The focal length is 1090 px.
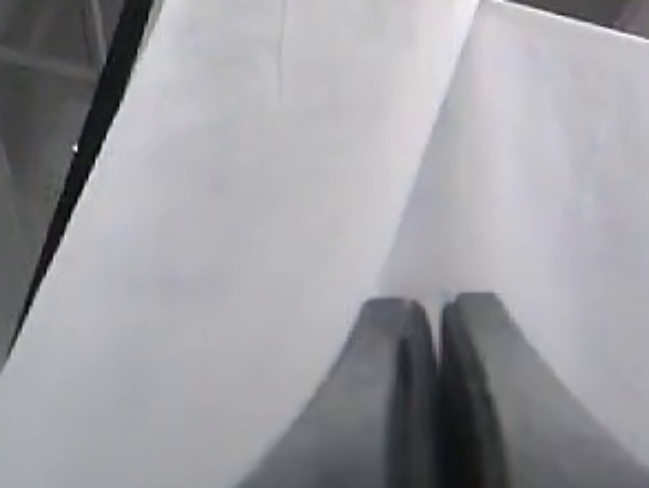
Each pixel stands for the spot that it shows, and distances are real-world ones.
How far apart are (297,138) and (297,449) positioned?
575 millimetres

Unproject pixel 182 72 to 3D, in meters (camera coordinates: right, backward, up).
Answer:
(-0.085, -0.657, 0.103)

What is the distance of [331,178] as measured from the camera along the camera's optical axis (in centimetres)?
65.2

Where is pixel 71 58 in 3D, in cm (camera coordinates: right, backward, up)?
(-78.4, -345.7, 58.0)

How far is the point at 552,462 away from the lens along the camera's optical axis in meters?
0.080

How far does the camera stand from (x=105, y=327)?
62.2 centimetres

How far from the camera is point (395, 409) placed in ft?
0.298

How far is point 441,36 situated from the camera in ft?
2.221

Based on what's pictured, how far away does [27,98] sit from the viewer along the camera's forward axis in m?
3.498

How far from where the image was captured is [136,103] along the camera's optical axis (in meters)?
0.650

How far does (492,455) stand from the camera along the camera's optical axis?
0.083m

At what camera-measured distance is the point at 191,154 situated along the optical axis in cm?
64.7

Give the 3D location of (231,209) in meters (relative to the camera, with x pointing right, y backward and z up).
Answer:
(-0.054, -0.643, 0.020)
